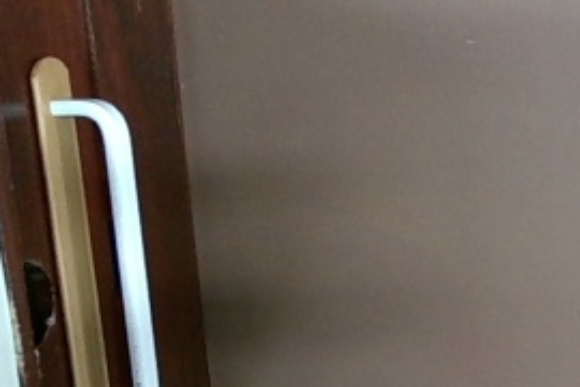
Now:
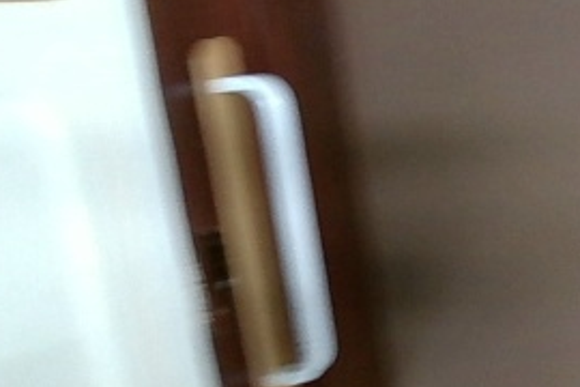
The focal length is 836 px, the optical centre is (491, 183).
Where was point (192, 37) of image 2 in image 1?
[21, 55]
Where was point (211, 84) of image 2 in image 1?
[40, 107]
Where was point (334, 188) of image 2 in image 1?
[165, 221]
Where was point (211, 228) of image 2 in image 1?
[31, 261]
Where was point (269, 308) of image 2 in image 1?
[92, 348]
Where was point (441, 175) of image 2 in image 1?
[279, 211]
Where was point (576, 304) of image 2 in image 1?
[413, 343]
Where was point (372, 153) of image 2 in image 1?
[206, 187]
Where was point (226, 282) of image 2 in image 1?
[47, 320]
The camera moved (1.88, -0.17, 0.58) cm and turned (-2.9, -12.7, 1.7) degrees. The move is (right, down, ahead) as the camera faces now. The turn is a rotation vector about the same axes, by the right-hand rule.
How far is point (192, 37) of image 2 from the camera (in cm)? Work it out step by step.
Same point in image 1: (21, 55)
Lens distortion: small
Without the rotation = (21, 55) rotated by (2.9, 12.7, -1.7) degrees = (235, 35)
Disparity in x = 235 − 192 = 43 px
Pixels from centre = 235 − 491 = -256 px
Depth = (focal length × move right − pixels from centre × move ahead) ÷ disparity = (836 × 1.88 − (-256) × 0.58) ÷ 43 = (1571.68 − (-148.48)) ÷ 43 = 1720.16 ÷ 43 = 40.0 cm
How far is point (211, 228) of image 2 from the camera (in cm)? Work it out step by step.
Same point in image 1: (31, 261)
Lens distortion: small
Without the rotation = (31, 261) rotated by (2.9, 12.7, -1.7) degrees = (252, 223)
Disparity in x = 252 − 211 = 41 px
Pixels from centre = 252 − 491 = -239 px
Depth = (focal length × move right − pixels from centre × move ahead) ÷ disparity = (836 × 1.88 − (-239) × 0.58) ÷ 41 = (1571.68 − (-138.62)) ÷ 41 = 1710.3 ÷ 41 = 41.7 cm
